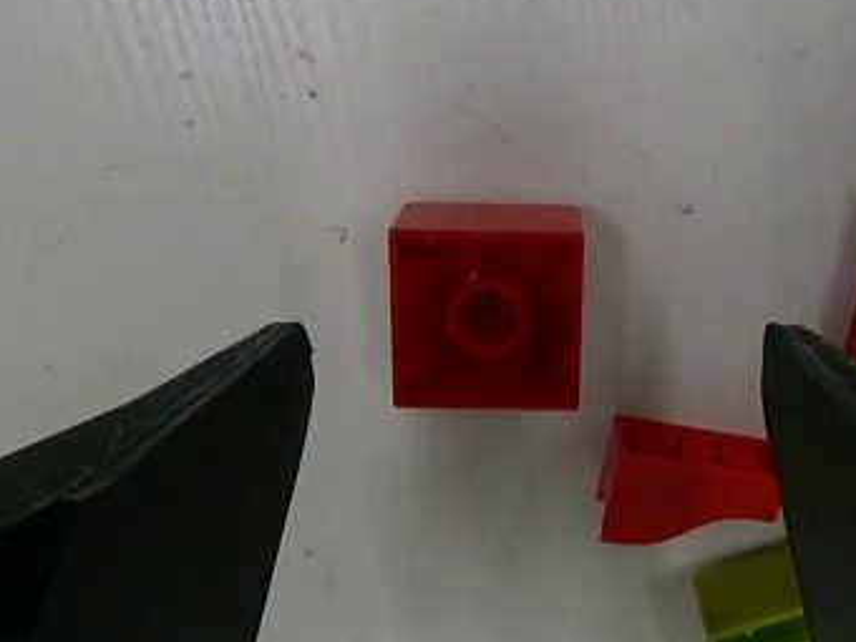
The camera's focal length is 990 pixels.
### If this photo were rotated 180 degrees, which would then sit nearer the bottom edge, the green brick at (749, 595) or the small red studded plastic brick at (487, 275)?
the small red studded plastic brick

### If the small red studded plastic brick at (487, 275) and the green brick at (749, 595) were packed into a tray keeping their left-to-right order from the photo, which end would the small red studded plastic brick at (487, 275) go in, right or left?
left

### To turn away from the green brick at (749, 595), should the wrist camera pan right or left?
left

